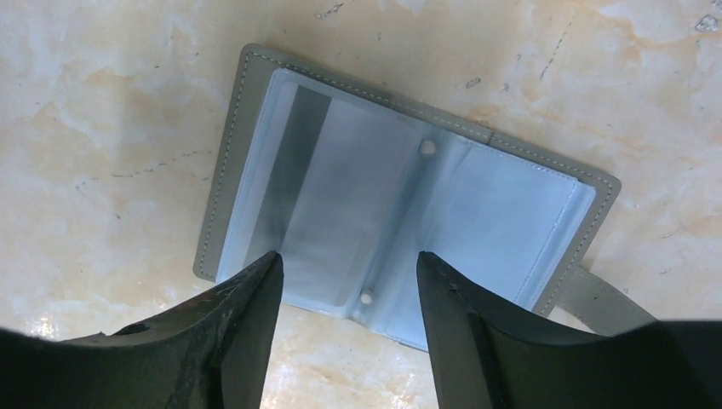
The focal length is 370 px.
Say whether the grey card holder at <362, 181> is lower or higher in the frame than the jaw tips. Higher
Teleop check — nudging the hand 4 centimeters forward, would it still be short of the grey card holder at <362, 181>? No
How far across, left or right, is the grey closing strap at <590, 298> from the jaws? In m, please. right: 0.110
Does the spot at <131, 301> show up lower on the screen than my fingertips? Yes
